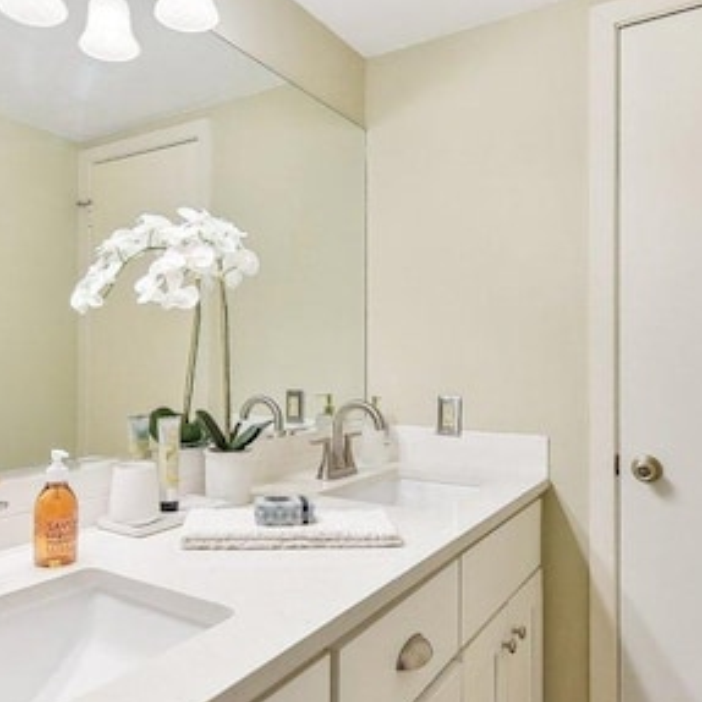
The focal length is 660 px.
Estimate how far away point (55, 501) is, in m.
1.029
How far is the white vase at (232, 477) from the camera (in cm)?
145.5
